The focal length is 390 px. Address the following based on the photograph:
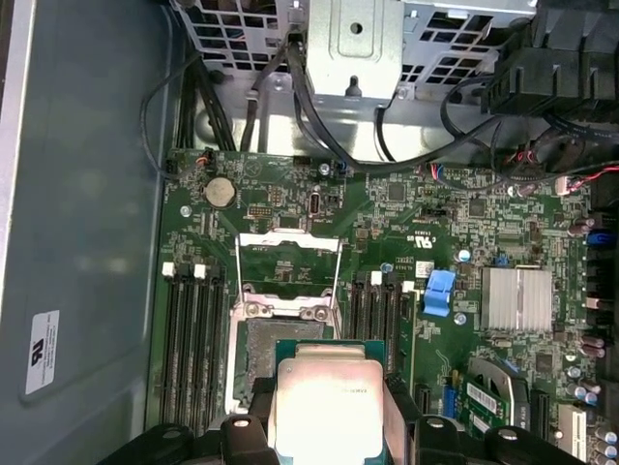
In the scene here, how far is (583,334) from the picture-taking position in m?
0.267

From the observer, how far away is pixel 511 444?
0.324ft

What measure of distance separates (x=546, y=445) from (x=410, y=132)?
23.2cm

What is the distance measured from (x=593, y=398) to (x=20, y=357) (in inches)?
13.05

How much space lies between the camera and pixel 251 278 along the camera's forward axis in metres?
0.263

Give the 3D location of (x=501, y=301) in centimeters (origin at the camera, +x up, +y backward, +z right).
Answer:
(-4.4, -25.6, 13.0)

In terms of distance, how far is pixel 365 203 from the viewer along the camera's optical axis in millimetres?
270

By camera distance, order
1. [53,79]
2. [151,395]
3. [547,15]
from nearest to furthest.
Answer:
[53,79], [547,15], [151,395]

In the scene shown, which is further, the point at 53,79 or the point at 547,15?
the point at 547,15

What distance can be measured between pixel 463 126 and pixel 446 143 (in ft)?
0.065

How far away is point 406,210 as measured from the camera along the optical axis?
0.270 metres

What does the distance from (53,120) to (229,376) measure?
0.183m

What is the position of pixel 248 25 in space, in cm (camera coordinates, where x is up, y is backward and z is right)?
(12.5, -22.6, -3.5)

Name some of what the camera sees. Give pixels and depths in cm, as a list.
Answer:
- cpu cover (288,260): 26.5 cm

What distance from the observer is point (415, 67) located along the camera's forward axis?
0.261 m

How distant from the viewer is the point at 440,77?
27.2 centimetres

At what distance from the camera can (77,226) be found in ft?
0.558

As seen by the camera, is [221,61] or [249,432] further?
[221,61]
